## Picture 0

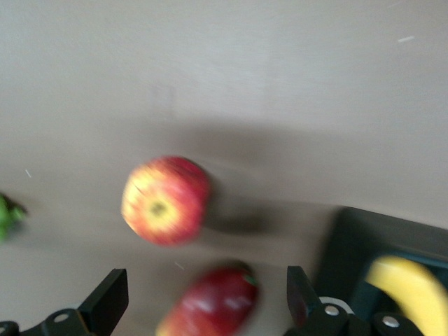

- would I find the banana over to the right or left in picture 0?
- Right.
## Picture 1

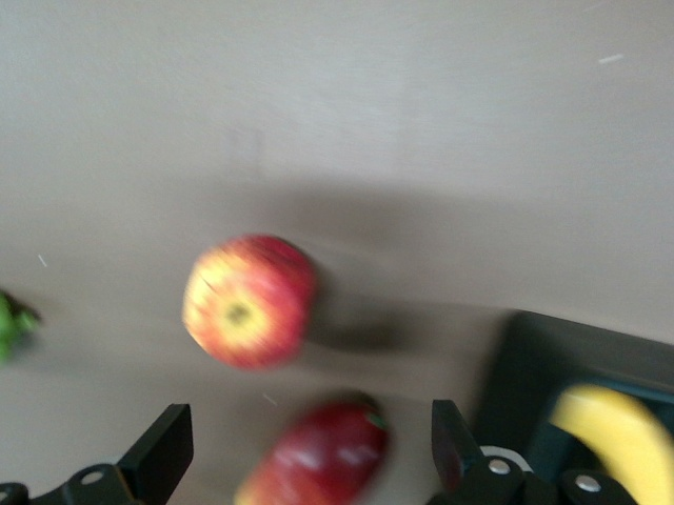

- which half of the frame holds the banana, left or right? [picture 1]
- Right.
